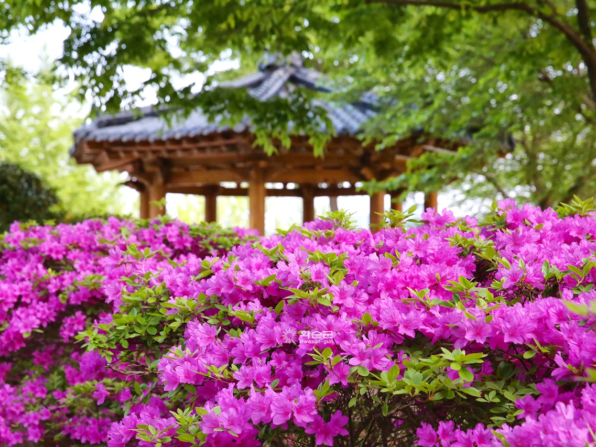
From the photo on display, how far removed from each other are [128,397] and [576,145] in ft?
35.6

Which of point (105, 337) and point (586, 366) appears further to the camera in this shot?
point (105, 337)

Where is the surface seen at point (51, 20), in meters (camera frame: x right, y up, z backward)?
(-2.40, 1.98, -5.36)

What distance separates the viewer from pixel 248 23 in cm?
565

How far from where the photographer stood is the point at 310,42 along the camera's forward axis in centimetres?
630

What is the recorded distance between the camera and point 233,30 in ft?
18.4

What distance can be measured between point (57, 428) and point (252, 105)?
3.60 meters

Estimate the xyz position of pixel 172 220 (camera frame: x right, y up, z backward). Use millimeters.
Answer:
(-927, 23, -4051)

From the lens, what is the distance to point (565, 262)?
1628 mm

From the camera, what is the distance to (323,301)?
1527 millimetres

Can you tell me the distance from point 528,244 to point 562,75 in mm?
6091

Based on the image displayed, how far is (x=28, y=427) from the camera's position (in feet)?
11.6

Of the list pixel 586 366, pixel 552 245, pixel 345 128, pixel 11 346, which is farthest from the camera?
pixel 345 128

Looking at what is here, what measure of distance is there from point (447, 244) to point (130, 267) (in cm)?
137

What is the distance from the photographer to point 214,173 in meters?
9.14

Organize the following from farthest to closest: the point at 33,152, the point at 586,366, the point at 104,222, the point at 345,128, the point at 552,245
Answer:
the point at 33,152 > the point at 345,128 > the point at 104,222 > the point at 552,245 > the point at 586,366

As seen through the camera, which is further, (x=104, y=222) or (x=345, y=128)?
(x=345, y=128)

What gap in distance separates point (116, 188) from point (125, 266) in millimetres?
21906

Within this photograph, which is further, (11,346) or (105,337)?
(11,346)

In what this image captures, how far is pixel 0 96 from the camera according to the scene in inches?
909

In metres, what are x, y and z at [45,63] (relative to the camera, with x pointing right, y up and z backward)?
(-11.27, 7.17, -24.65)

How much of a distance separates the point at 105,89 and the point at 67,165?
1910 cm

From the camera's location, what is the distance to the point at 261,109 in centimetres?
586
